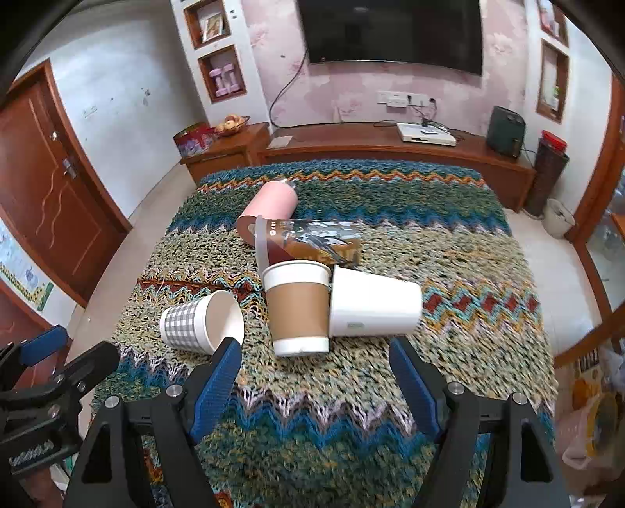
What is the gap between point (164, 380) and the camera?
244 millimetres

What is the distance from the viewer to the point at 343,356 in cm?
23.9

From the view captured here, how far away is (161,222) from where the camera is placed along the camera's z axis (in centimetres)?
165.5

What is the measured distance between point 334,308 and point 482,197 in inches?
14.48

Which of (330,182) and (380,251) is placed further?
(330,182)

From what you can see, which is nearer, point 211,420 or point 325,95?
point 211,420

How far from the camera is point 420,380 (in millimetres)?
80

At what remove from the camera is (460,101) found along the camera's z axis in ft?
3.38

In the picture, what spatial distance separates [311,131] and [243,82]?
1.883ft

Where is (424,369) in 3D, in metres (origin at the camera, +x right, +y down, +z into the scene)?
(0.044, 0.038, 0.085)

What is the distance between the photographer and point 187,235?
1.310 ft

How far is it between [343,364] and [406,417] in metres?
0.09

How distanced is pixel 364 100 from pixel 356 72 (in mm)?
205

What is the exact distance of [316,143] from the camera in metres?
1.20

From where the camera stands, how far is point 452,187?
37.4 cm

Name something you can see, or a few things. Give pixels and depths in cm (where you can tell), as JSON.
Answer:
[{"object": "clear-lidded printed cup", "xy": [308, 244]}, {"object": "grey checked paper cup", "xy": [201, 320], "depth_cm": 20.7}, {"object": "brown-sleeved cup", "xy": [299, 306], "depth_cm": 21.4}, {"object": "pink cup", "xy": [269, 207], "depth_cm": 31.3}, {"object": "white cup", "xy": [375, 306], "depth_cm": 20.7}, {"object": "cloth-covered table", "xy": [488, 273], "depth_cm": 26.2}]

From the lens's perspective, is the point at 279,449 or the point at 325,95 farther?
the point at 325,95

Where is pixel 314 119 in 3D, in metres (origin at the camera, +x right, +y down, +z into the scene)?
(-0.014, -1.053, 1.381)
